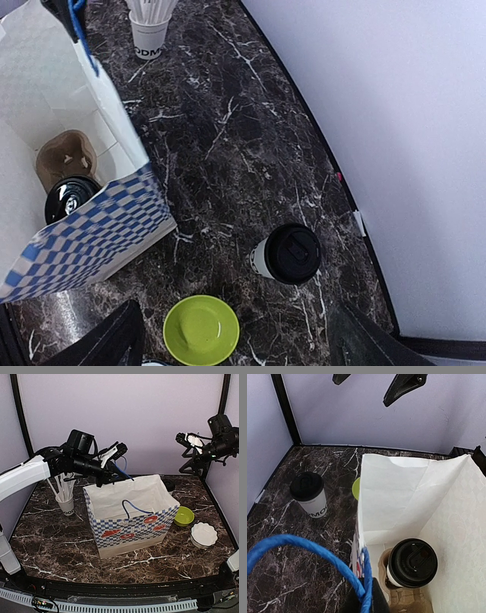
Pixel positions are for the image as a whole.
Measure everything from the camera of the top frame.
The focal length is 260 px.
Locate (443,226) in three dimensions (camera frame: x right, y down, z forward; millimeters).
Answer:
(380, 79, 366)

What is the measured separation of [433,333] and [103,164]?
2.519ft

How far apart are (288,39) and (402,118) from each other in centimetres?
36.2

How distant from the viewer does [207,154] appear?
19.23 inches

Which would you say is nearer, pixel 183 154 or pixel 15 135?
pixel 15 135

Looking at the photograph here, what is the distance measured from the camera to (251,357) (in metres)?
0.382

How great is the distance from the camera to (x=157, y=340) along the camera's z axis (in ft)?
1.160

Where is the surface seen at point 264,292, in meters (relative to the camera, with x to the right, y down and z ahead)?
(0.051, 0.191, 0.430)

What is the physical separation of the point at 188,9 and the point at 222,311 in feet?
2.461

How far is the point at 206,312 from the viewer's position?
38.1 centimetres

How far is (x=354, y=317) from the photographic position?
0.244 feet

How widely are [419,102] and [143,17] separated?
0.533m

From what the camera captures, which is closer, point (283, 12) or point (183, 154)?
point (183, 154)

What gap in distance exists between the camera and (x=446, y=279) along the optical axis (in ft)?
1.211

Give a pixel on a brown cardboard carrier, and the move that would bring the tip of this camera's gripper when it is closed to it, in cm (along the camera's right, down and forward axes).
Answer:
(66, 157), offset (-28.0, -9.6, 27.4)

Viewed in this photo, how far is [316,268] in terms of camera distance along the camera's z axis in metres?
0.342

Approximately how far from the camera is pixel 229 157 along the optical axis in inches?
19.66
